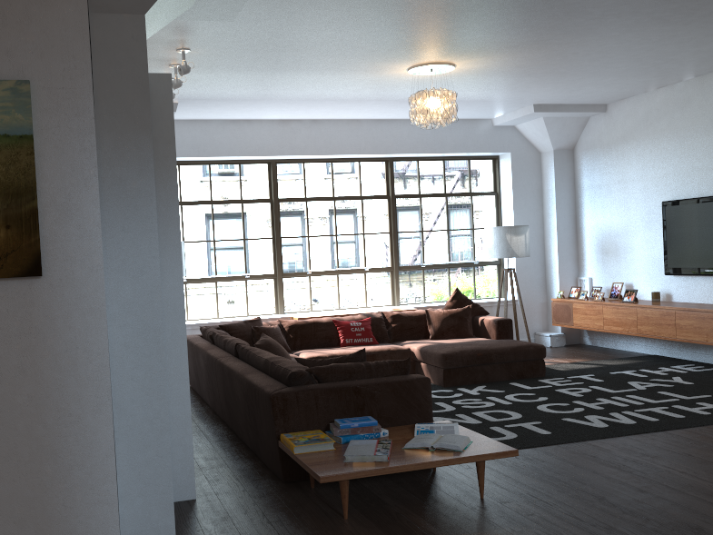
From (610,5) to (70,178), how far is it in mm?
4506

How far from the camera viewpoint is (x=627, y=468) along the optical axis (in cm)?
482

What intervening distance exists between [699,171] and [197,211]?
5.62 m

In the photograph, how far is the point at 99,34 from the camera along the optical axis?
3.74m

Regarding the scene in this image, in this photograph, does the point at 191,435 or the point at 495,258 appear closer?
the point at 191,435

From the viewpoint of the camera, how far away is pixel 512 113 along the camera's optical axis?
10.1 metres

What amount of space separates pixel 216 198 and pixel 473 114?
3.37 metres

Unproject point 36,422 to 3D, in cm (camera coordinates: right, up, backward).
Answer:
(-100, -48, -246)

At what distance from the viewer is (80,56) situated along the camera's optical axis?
8.22 feet

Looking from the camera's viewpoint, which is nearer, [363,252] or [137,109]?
[137,109]

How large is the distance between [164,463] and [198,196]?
20.4ft

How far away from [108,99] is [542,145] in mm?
7823

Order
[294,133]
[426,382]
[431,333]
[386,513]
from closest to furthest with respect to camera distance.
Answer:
1. [386,513]
2. [426,382]
3. [431,333]
4. [294,133]

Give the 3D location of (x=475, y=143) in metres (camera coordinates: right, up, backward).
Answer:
(1.54, 1.60, -10.54)

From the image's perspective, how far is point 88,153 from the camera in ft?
8.24

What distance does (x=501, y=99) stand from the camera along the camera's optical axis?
30.2ft

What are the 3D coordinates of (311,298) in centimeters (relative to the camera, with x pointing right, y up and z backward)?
(-57, -39, -1020)

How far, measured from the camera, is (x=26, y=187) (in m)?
2.42

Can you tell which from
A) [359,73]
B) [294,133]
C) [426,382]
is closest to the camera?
[426,382]

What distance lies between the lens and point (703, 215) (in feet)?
27.8

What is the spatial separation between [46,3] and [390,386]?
10.5ft

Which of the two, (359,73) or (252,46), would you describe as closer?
(252,46)

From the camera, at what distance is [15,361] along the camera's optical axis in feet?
8.01
